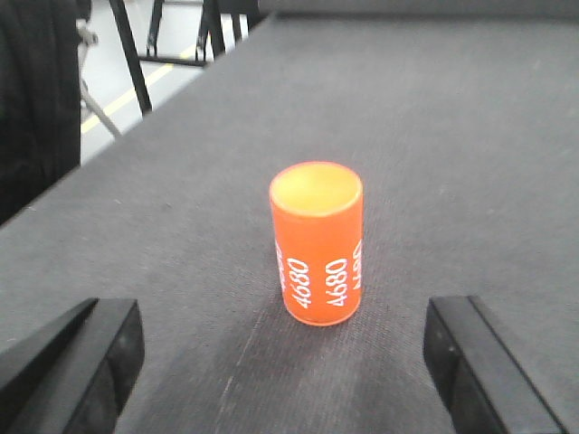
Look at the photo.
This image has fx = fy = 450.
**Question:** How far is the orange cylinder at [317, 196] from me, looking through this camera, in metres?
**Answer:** 0.221 metres

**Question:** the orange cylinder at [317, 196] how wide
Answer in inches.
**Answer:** 1.6 inches

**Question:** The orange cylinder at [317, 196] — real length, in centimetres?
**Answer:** 8.3 centimetres

